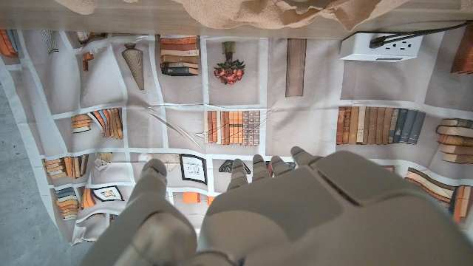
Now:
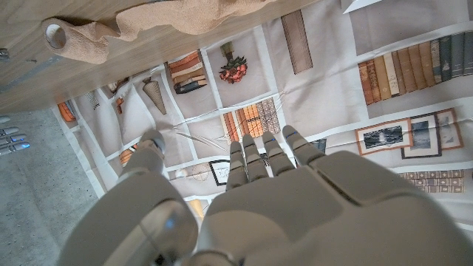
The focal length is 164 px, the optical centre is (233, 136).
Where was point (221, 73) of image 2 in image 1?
[216, 69]
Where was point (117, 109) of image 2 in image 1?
[83, 65]
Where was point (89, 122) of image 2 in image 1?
[38, 66]
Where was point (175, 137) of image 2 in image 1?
[148, 117]
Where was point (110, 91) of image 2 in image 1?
[77, 41]
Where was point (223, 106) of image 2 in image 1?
[209, 102]
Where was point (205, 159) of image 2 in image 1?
[176, 150]
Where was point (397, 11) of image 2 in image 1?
[379, 75]
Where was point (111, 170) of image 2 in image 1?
[56, 132]
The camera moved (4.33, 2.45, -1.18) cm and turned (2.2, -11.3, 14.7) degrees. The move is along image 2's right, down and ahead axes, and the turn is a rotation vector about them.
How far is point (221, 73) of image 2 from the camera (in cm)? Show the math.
Same point in image 1: (216, 69)
Lens distortion: small, but non-square pixels can throw off triangulation
Estimated depth ≈ 54.3 cm
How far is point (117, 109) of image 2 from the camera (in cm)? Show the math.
Same point in image 1: (83, 65)
Lens distortion: small, but non-square pixels can throw off triangulation
Estimated depth ≈ 71.6 cm
